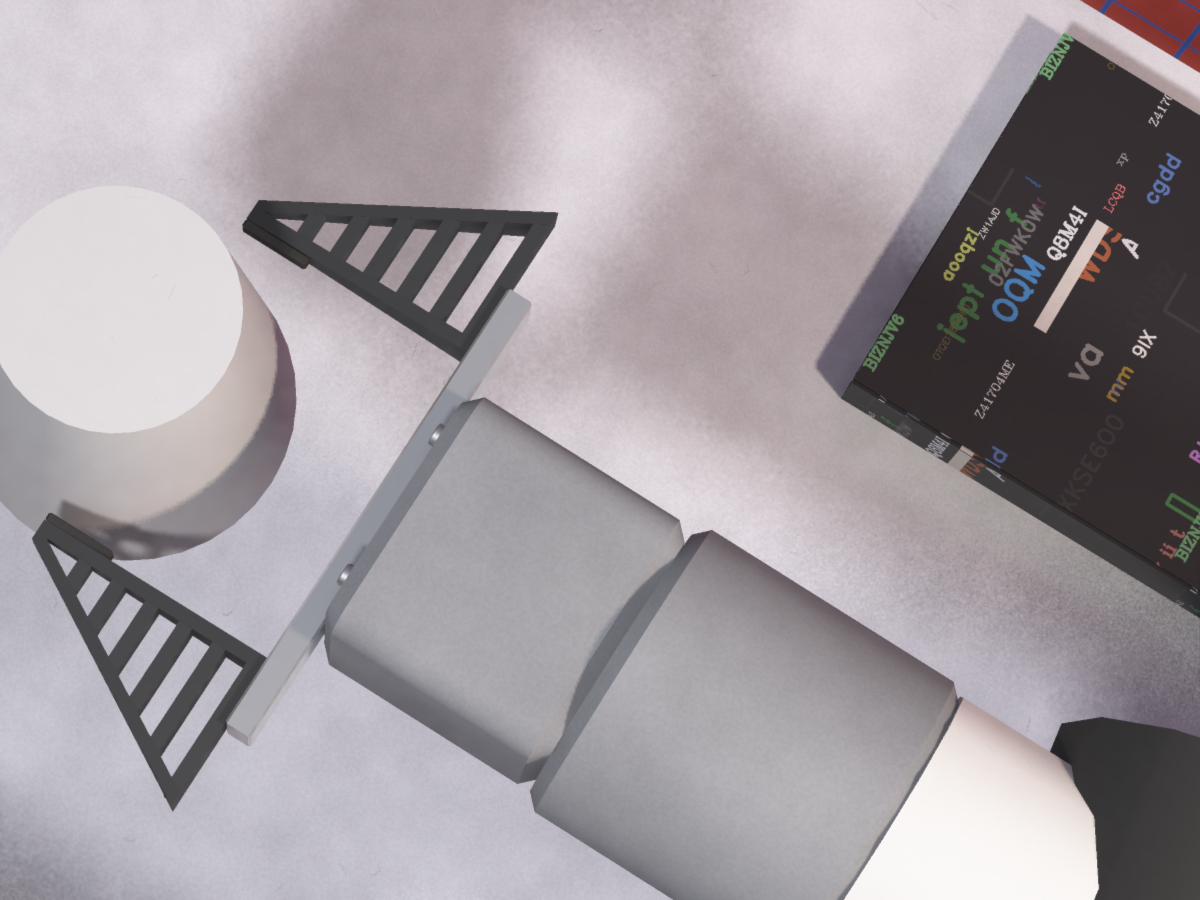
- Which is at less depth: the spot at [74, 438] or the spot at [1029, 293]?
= spot at [74, 438]
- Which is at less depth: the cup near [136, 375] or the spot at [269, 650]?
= cup near [136, 375]
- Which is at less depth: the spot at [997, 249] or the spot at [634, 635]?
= spot at [634, 635]
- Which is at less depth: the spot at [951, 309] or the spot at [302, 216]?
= spot at [302, 216]
